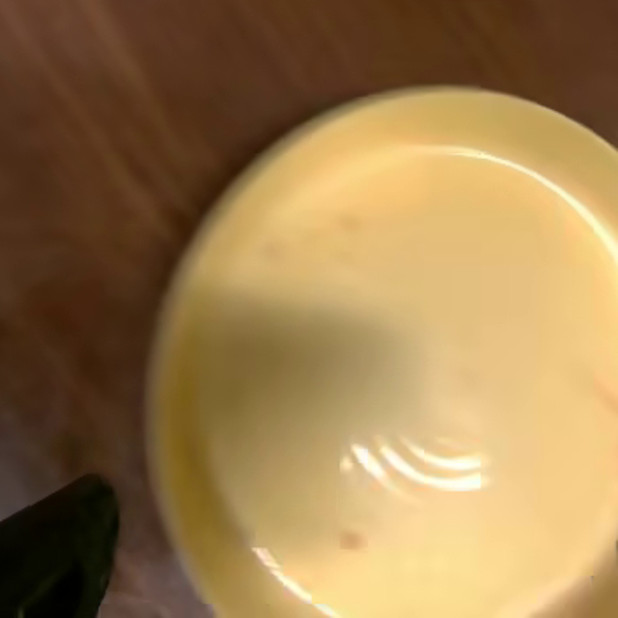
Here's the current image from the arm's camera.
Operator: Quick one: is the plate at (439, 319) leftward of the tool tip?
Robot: No
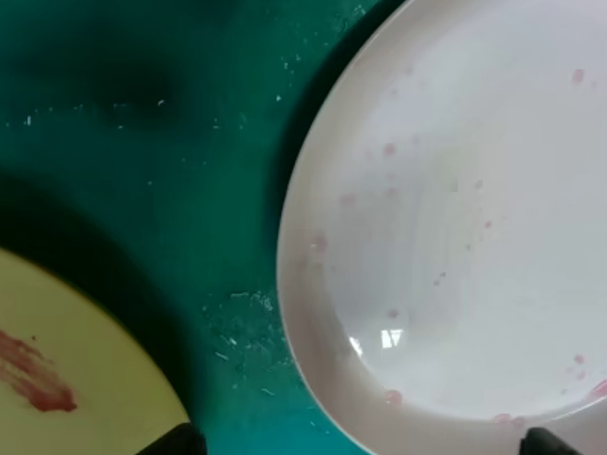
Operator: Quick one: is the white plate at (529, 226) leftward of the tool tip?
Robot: No
